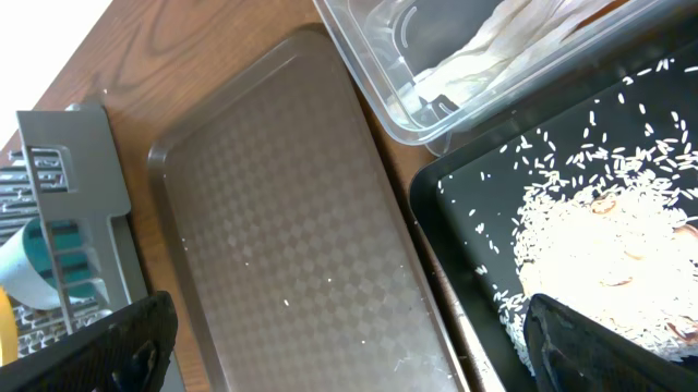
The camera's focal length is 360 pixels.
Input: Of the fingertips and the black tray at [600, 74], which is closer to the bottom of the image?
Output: The fingertips are nearer the bottom of the image than the black tray at [600, 74].
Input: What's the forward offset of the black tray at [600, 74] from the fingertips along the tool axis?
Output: Estimated 15.8 centimetres.
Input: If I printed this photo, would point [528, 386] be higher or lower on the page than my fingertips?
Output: Point [528, 386] is lower in the photo.
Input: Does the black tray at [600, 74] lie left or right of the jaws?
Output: Right for the black tray at [600, 74].
